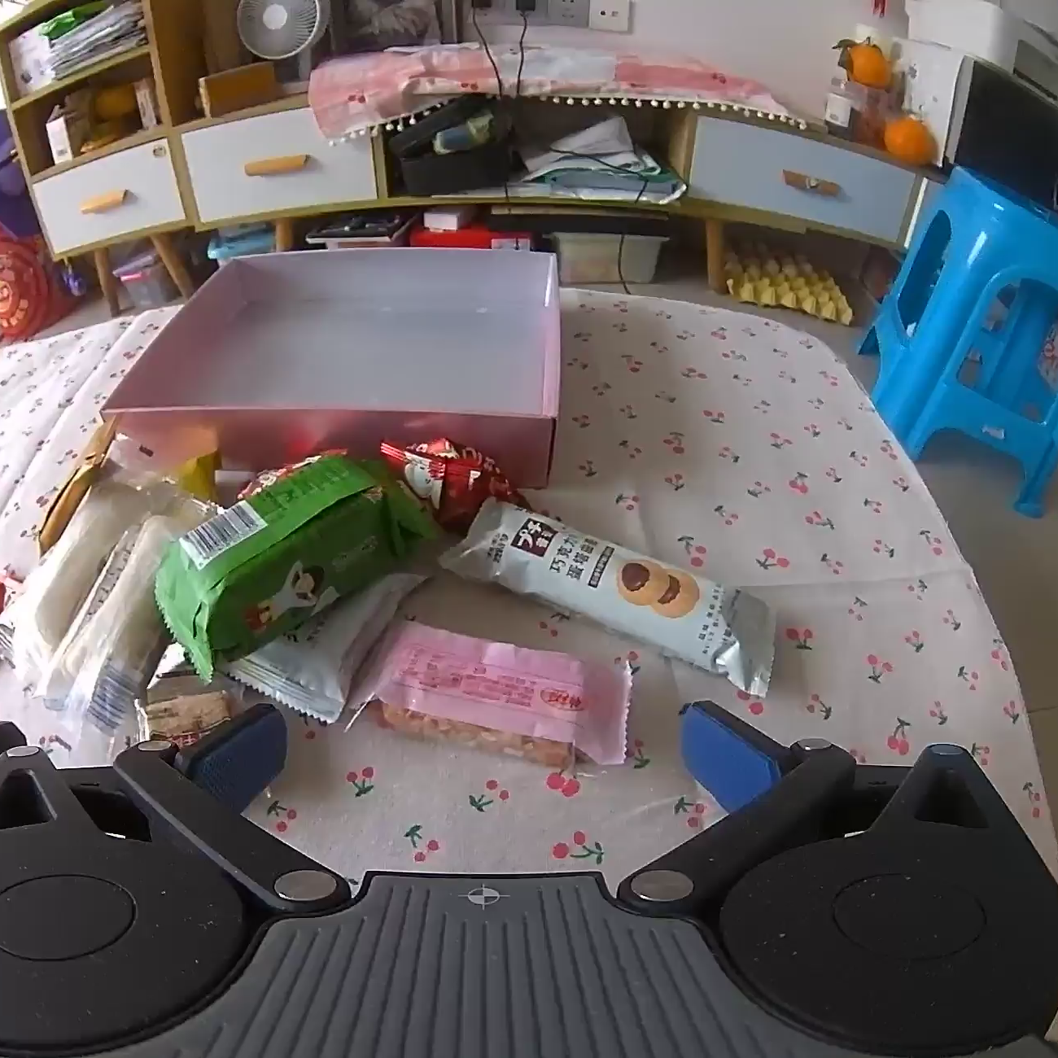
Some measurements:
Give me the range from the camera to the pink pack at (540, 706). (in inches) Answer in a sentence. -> In this image, the depth of the pink pack at (540, 706) is roughly 8.1 in.
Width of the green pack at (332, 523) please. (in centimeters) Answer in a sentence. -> The physical width of the green pack at (332, 523) comes out to 5.2 cm.
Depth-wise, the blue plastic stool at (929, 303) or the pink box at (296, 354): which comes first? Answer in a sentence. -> Of the blue plastic stool at (929, 303) and the pink box at (296, 354), nearest the camera position is the pink box.
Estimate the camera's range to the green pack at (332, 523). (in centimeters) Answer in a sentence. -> Relative to the camera, the green pack at (332, 523) sits at a depth of 22.1 cm.
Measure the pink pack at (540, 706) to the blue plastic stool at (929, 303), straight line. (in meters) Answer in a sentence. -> Measured point to point, the pink pack at (540, 706) and the blue plastic stool at (929, 303) are 0.898 m apart.
